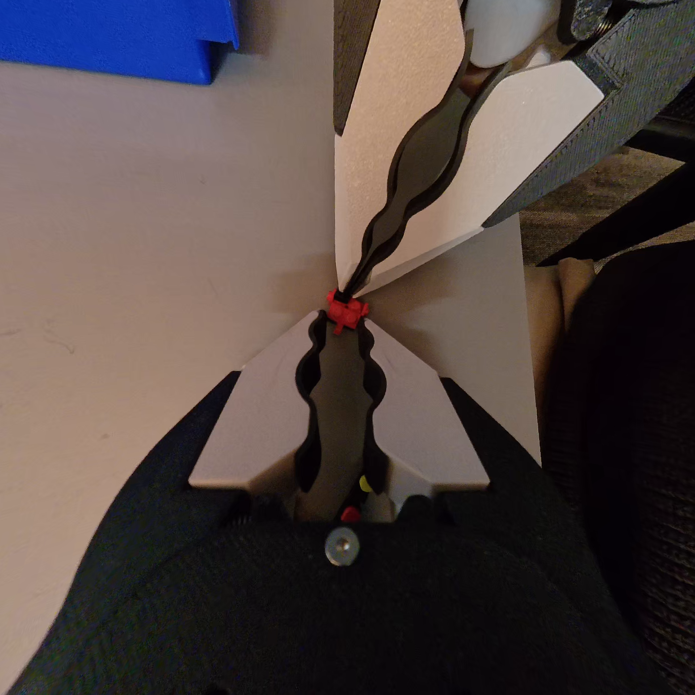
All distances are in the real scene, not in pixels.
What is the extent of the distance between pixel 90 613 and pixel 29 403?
13.2 centimetres

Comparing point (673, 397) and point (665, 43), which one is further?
point (673, 397)

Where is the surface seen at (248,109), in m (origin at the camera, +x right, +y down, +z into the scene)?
(-0.053, -0.128, 0.157)

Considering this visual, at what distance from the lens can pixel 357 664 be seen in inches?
1.52

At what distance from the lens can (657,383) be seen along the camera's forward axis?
0.524 feet

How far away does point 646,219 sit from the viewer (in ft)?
0.879

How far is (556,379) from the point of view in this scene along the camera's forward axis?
21.1 centimetres

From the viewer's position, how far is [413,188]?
0.170 meters

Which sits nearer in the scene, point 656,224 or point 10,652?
point 10,652

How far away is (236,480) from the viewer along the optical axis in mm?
64

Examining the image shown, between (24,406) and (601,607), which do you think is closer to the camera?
(601,607)

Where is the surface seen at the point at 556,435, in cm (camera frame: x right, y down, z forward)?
(13.9, 5.8, 19.3)

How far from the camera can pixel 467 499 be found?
6.1cm

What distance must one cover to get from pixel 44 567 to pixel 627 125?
260 millimetres

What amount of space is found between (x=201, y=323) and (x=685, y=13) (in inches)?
7.03

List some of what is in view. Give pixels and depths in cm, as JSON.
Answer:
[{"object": "blue bin", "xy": [113, 34], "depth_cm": 12.6}, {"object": "small red lego assembly", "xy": [346, 312], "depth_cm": 14.8}, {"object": "grey table", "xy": [150, 263], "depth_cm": 14.3}]

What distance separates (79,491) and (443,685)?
16.2cm

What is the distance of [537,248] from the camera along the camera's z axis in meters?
0.999
